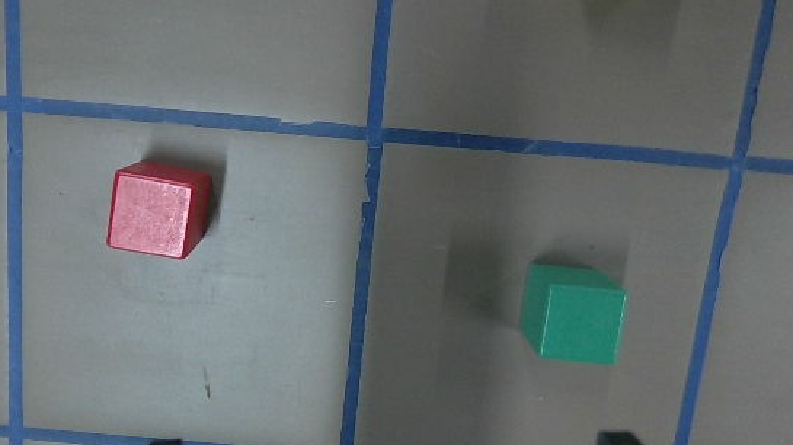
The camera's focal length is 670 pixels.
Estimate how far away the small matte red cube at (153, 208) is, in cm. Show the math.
Actual span ≈ 6.3 cm
Edges: (112, 202), (207, 216)
Span in pixels = √((207 − 112)² + (216 − 202)²) = 96 px
Depth = focal length × actual span ÷ span in pixels = 670 × 6.3 ÷ 96 = 44.0 cm
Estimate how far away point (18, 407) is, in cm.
48.5
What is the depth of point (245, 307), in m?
0.469
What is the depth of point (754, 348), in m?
0.470
